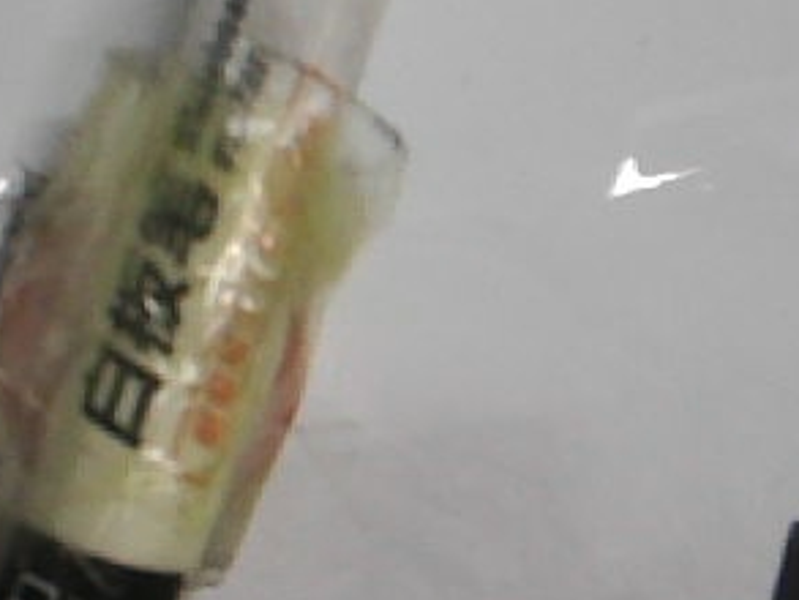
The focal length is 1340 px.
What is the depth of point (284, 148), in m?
0.105
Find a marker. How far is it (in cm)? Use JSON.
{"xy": [129, 443], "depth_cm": 10.3}
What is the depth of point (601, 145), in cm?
14.5
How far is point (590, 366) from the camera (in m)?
0.148
